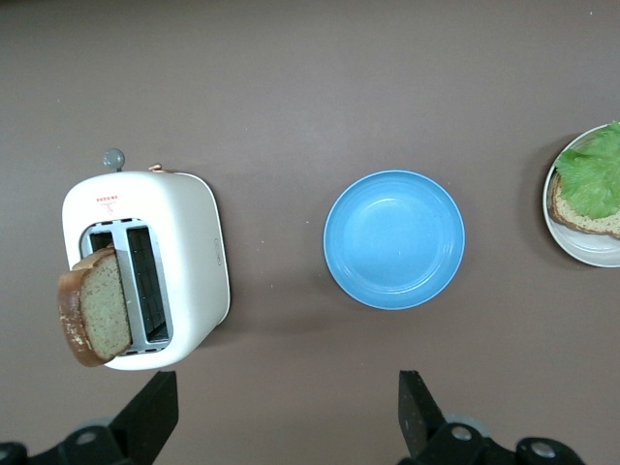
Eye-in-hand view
Prompt: Which side of the fingers is the plate seen at (x=394, y=230) on, and how far over? I need it in inches. A rough figure will do. Answer in a sentence.
Response: That's 5 in to the right.

Prompt: Distance of the bread slice seen at (x=91, y=297) from the lens? I need it in inches. A rough figure will do. Tell me briefly.
Response: Somewhere near 14 in.

Prompt: From the fingertips, how far forward (along the gripper axis) is the plate seen at (x=394, y=230)? I need it in inches. A rough figure will do. Answer in a sentence.
Response: I'd say 15 in.

Prompt: Determine if the bread slice seen at (x=91, y=297) is positioned left of the end effector. (Y/N)
Response: Y

Prompt: left or right of the jaws: the toaster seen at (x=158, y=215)
Tell me briefly.
Response: Easy: left.

Prompt: Along the approach vector, what's the offset from the TCP to the toaster? I need it in inches. A rough figure will do. Tell me briefly.
Response: The toaster: 9 in.

